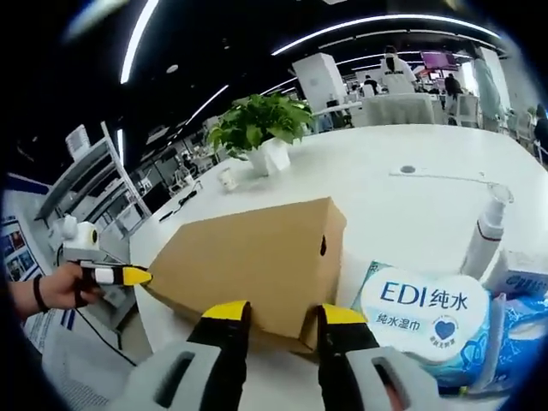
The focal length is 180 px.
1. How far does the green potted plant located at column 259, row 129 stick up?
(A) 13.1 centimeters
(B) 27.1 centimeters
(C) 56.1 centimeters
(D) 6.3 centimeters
(B) 27.1 centimeters
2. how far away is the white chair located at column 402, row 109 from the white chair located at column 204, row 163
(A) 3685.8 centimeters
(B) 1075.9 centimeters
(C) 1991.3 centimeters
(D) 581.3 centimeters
(D) 581.3 centimeters
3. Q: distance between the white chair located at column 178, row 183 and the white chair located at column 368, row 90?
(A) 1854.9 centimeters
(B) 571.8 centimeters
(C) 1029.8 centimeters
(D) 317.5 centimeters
(B) 571.8 centimeters
